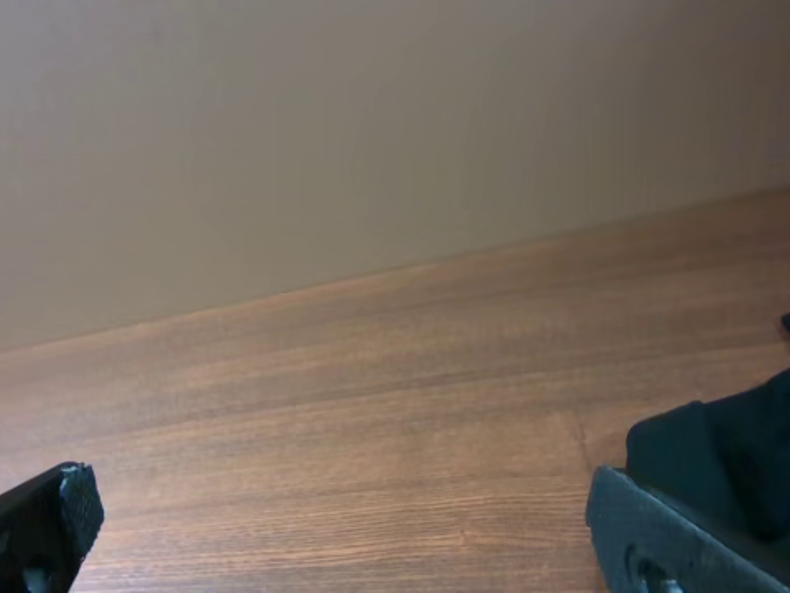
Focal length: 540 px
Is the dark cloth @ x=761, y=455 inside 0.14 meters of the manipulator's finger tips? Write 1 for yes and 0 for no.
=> 0
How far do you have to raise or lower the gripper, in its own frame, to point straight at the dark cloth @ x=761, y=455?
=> down: 0.111 meters
